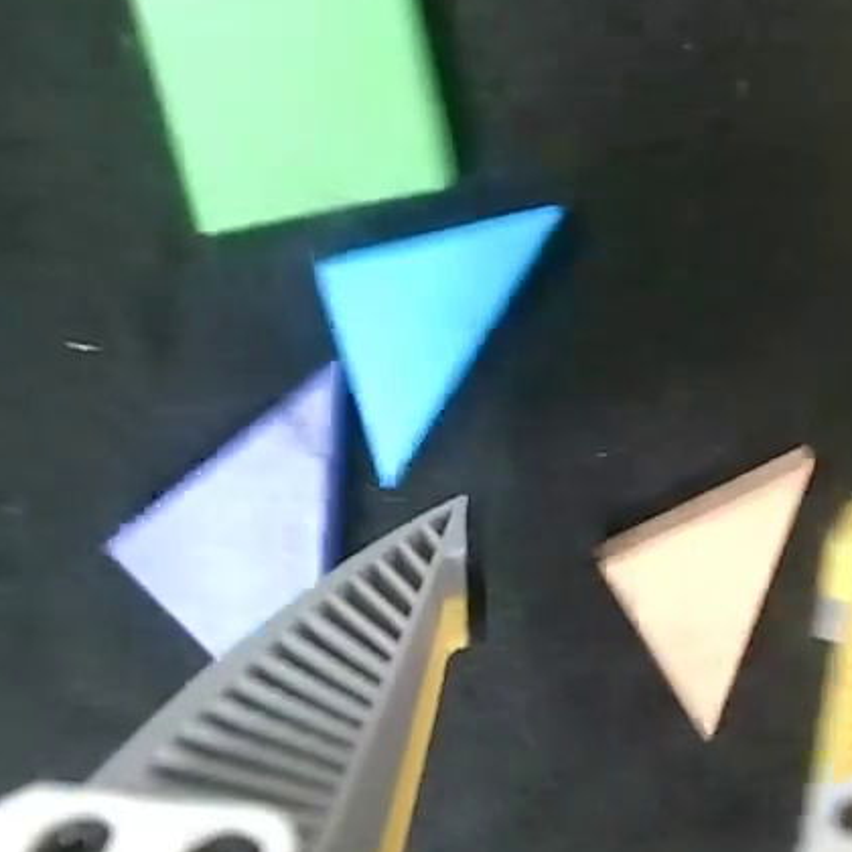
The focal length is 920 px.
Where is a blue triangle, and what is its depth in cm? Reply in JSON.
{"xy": [424, 323], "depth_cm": 12.4}
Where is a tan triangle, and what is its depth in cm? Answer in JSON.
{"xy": [704, 579], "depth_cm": 13.8}
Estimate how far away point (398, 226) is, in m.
0.130
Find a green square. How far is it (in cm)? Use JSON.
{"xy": [289, 72], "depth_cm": 11.7}
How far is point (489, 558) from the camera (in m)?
0.144
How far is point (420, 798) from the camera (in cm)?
15.7
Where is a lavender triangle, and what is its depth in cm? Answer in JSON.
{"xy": [240, 518], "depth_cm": 13.4}
